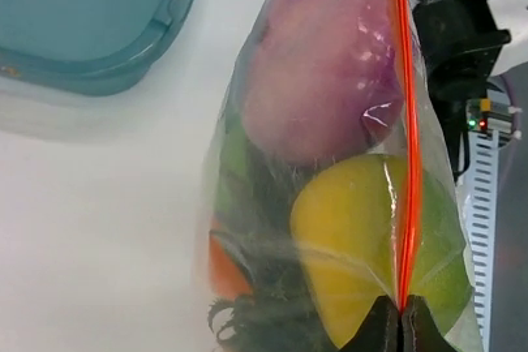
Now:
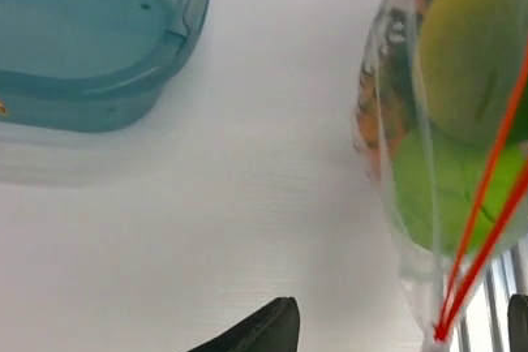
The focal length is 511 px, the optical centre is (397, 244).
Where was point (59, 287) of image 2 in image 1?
[52, 228]
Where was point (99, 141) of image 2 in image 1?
[96, 103]
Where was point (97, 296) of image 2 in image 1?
[82, 239]
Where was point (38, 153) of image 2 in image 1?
[44, 109]
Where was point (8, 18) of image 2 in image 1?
out of view
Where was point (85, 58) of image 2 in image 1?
[91, 22]
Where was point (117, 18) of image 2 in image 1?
out of view
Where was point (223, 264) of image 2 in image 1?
[188, 223]
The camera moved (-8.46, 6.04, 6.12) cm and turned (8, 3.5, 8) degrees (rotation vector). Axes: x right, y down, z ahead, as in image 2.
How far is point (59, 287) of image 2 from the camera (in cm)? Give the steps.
In image 1: (52, 228)
Lens distortion: small
Corrected for the turn = (52, 228) rotated by (-8, -3.5, -8) degrees = (6, 354)
Disparity in y = 354 - 287 = 67 px
Pixels from centre = 354 - 244 = 110 px
Depth = (focal length * move down - pixels from centre * move ahead) / disparity = (511 * 6.04 - 110 * 6.12) / 67 = (3086.44 - 673.2) / 67 = 2413.24 / 67 = 36.0 cm
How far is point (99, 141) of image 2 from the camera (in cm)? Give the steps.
In image 1: (96, 103)
Lens distortion: small
Corrected for the turn = (96, 103) rotated by (-8, -3.5, -8) degrees = (48, 219)
Disparity in y = 219 - 141 = 78 px
Pixels from centre = 219 - 244 = -25 px
Depth = (focal length * move down - pixels from centre * move ahead) / disparity = (511 * 6.04 - (-25) * 6.12) / 78 = (3086.44 - (-153)) / 78 = 3239.44 / 78 = 41.5 cm
